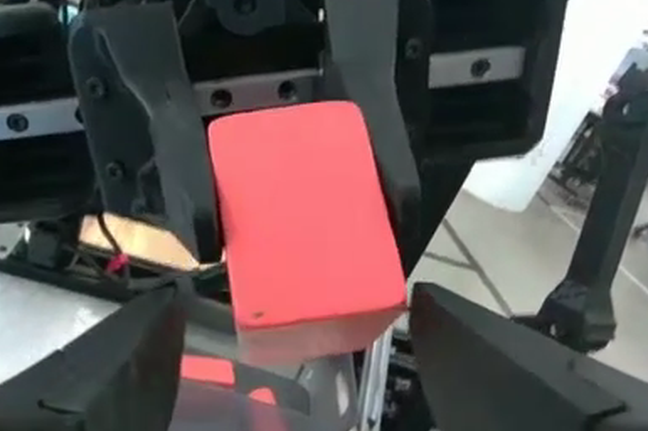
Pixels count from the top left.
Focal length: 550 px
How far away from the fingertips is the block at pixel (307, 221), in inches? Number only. 1.0
